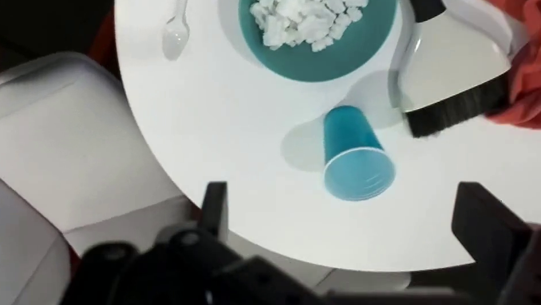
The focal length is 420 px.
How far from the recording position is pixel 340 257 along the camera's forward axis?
869mm

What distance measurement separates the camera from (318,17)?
1.671ft

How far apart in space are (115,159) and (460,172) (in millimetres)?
767

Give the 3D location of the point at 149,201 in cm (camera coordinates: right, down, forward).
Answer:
(-32.6, 13.2, 112.7)

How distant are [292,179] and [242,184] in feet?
0.278

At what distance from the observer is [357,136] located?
0.541 meters

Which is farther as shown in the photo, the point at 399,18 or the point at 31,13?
the point at 31,13

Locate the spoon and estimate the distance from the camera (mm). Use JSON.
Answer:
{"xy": [181, 4], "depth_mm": 511}

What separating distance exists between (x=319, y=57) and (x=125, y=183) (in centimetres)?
73.5

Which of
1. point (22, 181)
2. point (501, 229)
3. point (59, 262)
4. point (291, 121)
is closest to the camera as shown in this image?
point (501, 229)

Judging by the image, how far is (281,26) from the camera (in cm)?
49.9

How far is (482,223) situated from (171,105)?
518 millimetres

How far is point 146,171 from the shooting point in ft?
3.453

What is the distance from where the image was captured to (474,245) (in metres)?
0.147

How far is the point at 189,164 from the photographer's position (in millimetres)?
679

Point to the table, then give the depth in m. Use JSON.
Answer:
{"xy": [235, 125], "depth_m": 0.632}

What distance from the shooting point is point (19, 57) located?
126.2cm

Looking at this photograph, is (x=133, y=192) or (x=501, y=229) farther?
(x=133, y=192)

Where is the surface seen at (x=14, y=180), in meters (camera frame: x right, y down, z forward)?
(-0.664, 0.072, 1.073)

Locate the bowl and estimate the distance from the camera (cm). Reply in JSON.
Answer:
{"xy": [312, 69], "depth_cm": 52.1}

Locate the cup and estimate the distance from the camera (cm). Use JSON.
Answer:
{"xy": [353, 148], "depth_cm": 51.9}
